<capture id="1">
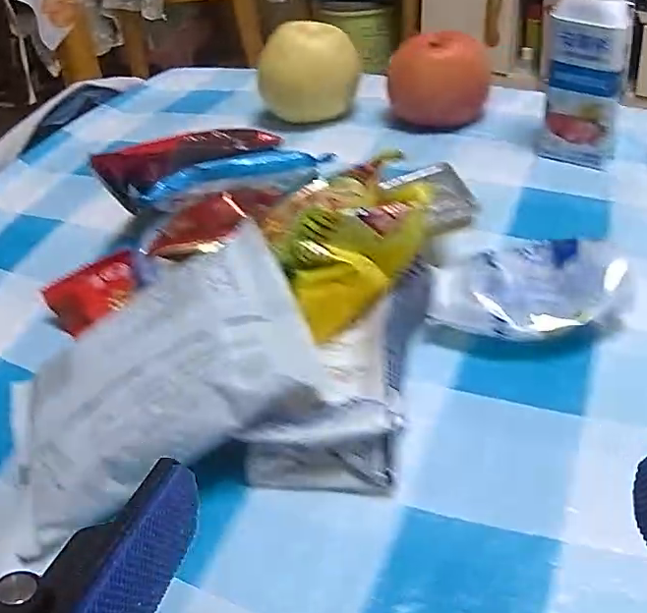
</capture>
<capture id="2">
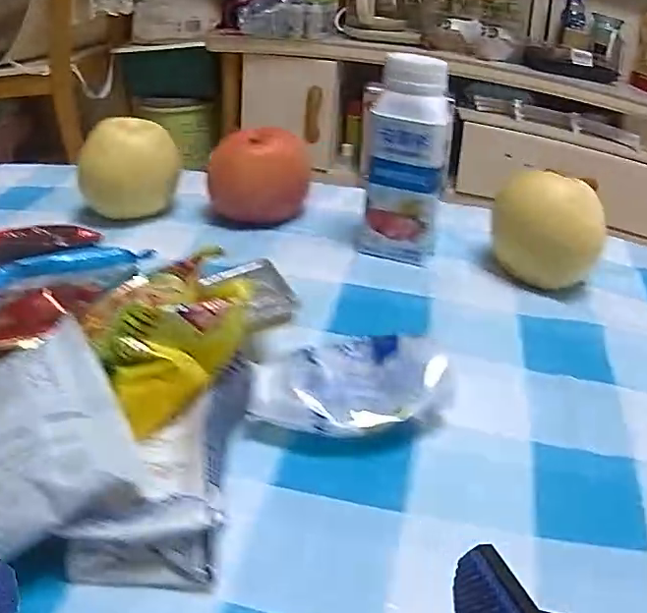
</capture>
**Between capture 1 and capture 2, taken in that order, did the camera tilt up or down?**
Up.

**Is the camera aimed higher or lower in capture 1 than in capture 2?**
Lower.

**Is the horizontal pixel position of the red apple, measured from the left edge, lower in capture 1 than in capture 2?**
No.

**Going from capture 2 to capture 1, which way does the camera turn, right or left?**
Left.

